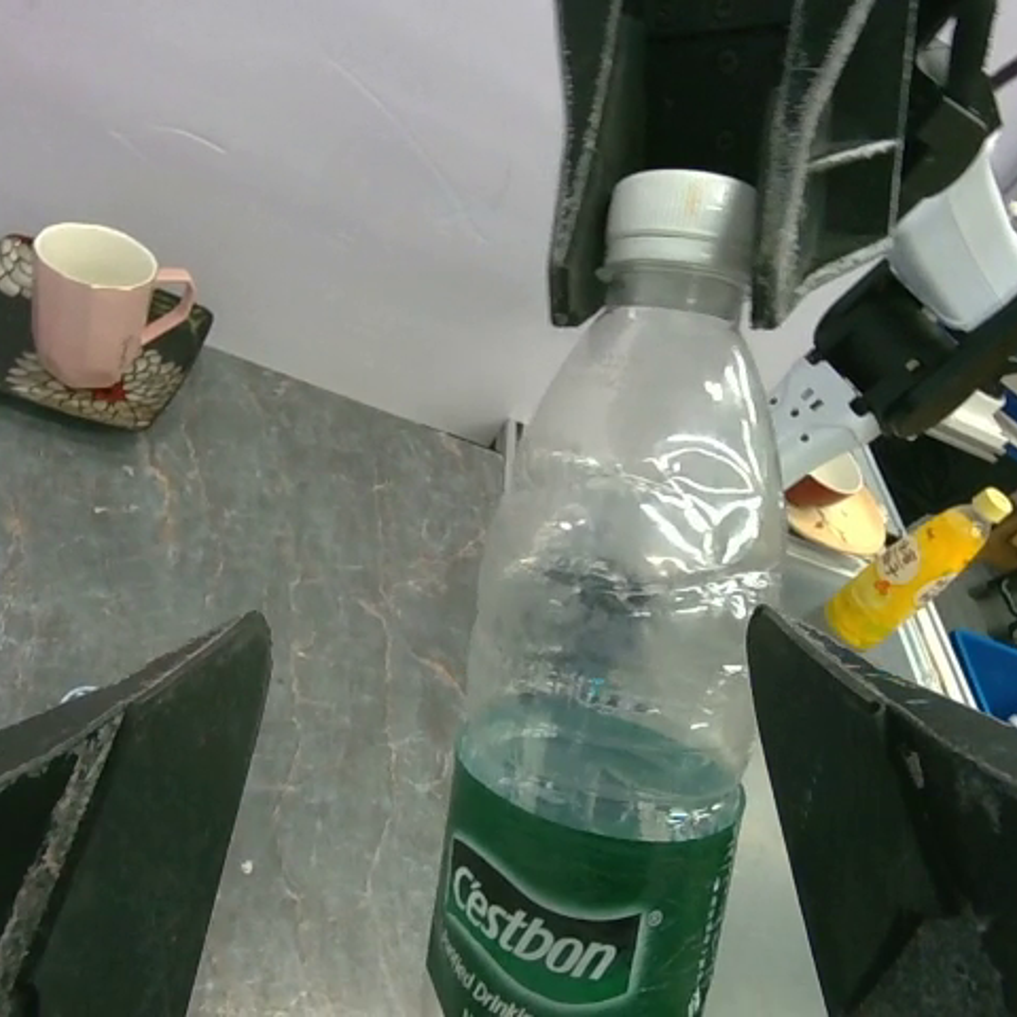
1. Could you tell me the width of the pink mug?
About 120mm
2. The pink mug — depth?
About 599mm
